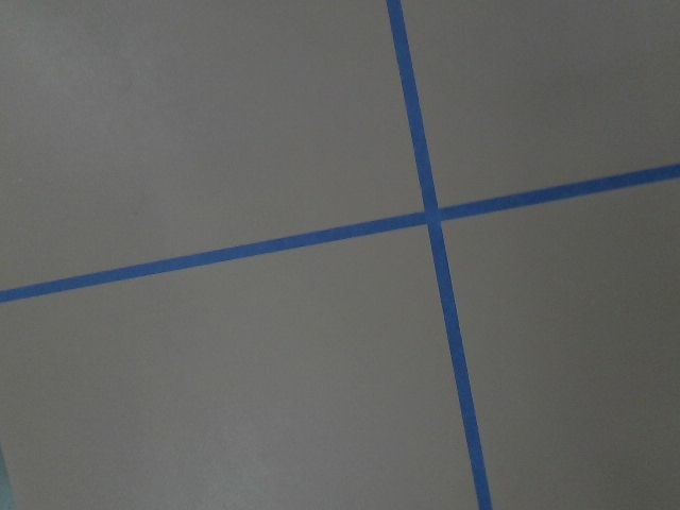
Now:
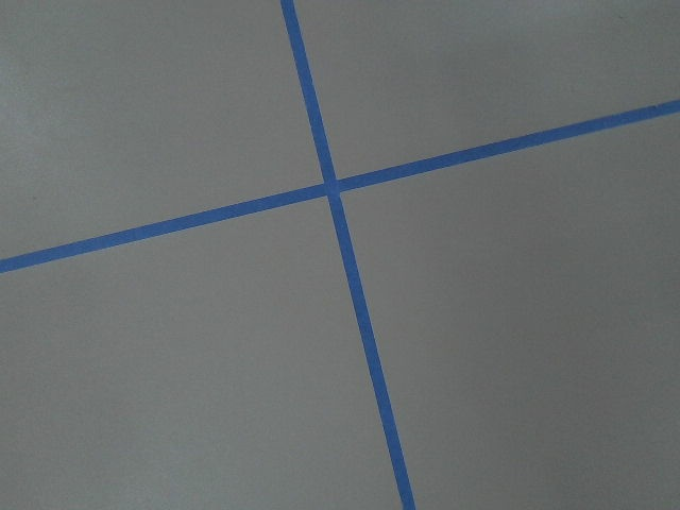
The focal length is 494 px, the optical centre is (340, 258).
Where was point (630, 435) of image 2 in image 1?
[642, 447]
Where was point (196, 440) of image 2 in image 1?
[196, 439]
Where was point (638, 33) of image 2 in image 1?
out of view
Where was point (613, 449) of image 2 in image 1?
[623, 462]
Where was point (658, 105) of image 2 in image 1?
out of view
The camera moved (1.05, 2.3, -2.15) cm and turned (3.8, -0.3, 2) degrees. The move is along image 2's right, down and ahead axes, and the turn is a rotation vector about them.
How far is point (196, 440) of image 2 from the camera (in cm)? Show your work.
In image 1: (196, 439)
Lens distortion: small
With the camera's turn undone = (196, 439) rotated by (-3.8, 0.3, -2) degrees = (202, 482)
Disparity in y = 482 − 440 = 42 px
Pixels from centre = 482 − 258 = 224 px
Depth = (focal length × move down − pixels from centre × move ahead) / disparity = (494 × 2.3 − 224 × (-2.15)) / 42 = (1136.2 − (-481.6)) / 42 = 1617.8 / 42 = 38.5 cm
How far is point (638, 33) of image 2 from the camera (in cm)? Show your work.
In image 1: out of view, so can't triangulate
Depth ≈ 39.3 cm
